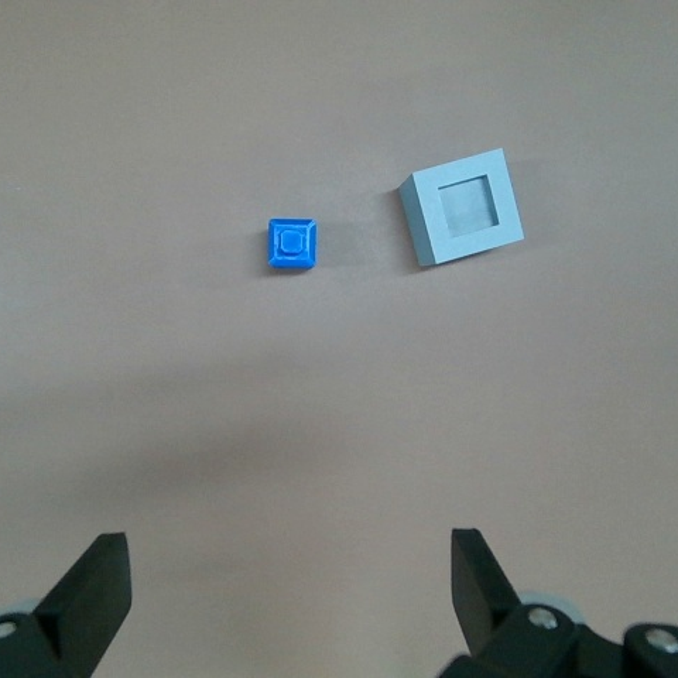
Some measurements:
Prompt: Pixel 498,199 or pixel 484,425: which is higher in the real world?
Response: Pixel 498,199.

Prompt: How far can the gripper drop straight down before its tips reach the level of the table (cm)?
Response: Approx. 45.4 cm.

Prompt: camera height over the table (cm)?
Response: Approx. 60.5 cm.

